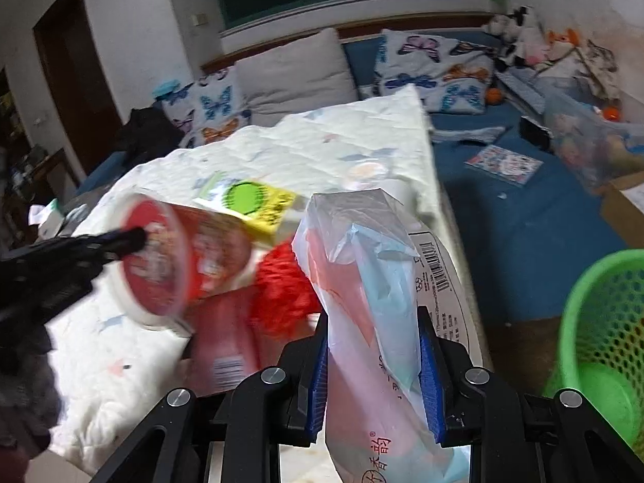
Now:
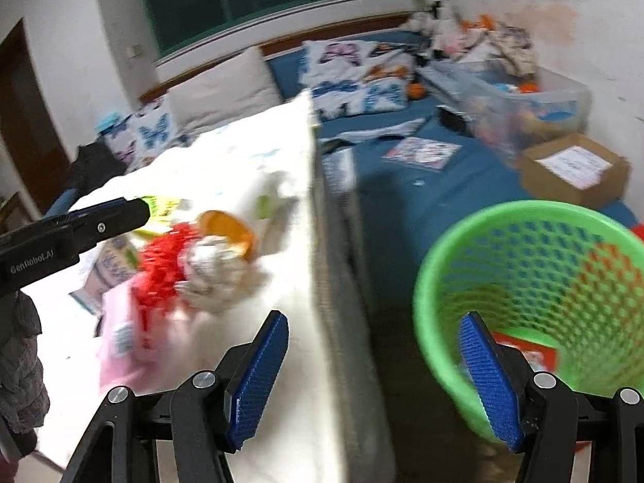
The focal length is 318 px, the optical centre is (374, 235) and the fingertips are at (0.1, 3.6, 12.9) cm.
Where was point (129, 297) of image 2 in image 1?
[238, 320]
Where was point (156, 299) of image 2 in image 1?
[280, 327]
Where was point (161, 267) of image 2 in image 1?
[291, 288]
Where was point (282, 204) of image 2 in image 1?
[421, 222]
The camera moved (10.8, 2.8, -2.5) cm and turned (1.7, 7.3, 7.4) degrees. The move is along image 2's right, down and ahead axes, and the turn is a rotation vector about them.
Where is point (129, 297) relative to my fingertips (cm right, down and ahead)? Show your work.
Match in image 1: (238, 320)
Lens distortion: too large to triangulate
Estimated depth ≈ 22.2 cm
Right of the camera ≈ -22.4 cm
Down from the camera ≈ 5.7 cm
Offset = (right, down, depth) - fingertips = (-22.4, 5.7, 22.2) - (0.1, 3.6, 12.9) = (-22.5, 2.1, 9.3) cm
If I closed now, would that point be between the fingertips? no
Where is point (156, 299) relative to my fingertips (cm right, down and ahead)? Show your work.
Match in image 1: (280, 327)
Lens distortion: too large to triangulate
Estimated depth ≈ 22.6 cm
Right of the camera ≈ -19.0 cm
Down from the camera ≈ 5.6 cm
Offset = (right, down, depth) - fingertips = (-19.0, 5.6, 22.6) - (0.1, 3.6, 12.9) = (-19.1, 2.0, 9.7) cm
If I closed now, would that point be between the fingertips? no
